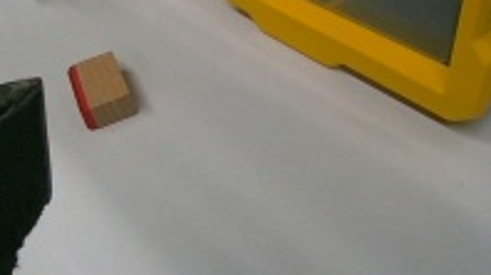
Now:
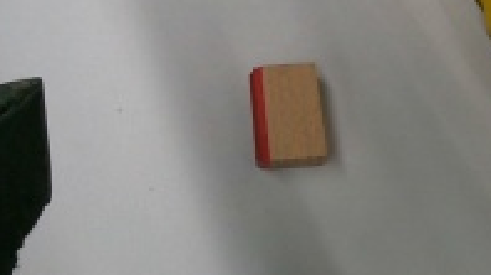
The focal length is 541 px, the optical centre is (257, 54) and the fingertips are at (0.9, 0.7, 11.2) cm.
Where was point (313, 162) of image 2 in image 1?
[128, 110]
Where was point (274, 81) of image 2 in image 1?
[84, 69]
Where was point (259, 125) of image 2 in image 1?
[80, 99]
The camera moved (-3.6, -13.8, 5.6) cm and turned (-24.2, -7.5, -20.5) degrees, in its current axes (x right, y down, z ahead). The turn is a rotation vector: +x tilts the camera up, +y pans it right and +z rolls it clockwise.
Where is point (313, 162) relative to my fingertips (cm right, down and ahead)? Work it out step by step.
Same point in image 1: (128, 110)
Lens distortion: small
With the camera's turn undone = (128, 110) rotated by (24.2, 7.5, 20.5) degrees = (225, -158)
Disparity in y = -158 - 162 = -320 px
Pixels from centre = -158 - 54 = -212 px
Depth = (focal length * move down - pixels from centre * move ahead) / disparity = (541 * (-13.8) - (-212) * 5.6) / (-320) = (-7465.8 - (-1187.2)) / (-320) = -6278.6 / (-320) = 19.6 cm
Right of the camera = (x - centre x) * depth / focal length = (313 - 257) * 19.6 / 541 = 2.0 cm
Down from the camera = (y - centre y) * depth / focal length = (162 - 54) * 19.6 / 541 = 3.9 cm
From the fingertips = (right, down, depth) - fingertips = (2.0, 3.9, 19.6) - (0.9, 0.7, 11.2) = (1.1, 3.2, 8.4) cm
Between the fingers? no
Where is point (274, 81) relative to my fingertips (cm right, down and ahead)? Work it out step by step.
Same point in image 1: (84, 69)
Lens distortion: small
With the camera's turn undone = (84, 69) rotated by (24.2, 7.5, 20.5) degrees = (194, -219)
Disparity in y = -219 - 81 = -300 px
Pixels from centre = -219 - 54 = -273 px
Depth = (focal length * move down - pixels from centre * move ahead) / disparity = (541 * (-13.8) - (-273) * 5.6) / (-300) = (-7465.8 - (-1528.8)) / (-300) = -5937 / (-300) = 19.8 cm
Right of the camera = (x - centre x) * depth / focal length = (274 - 257) * 19.8 / 541 = 0.6 cm
Down from the camera = (y - centre y) * depth / focal length = (81 - 54) * 19.8 / 541 = 1.0 cm
From the fingertips = (right, down, depth) - fingertips = (0.6, 1.0, 19.8) - (0.9, 0.7, 11.2) = (-0.3, 0.3, 8.6) cm
Between the fingers? no
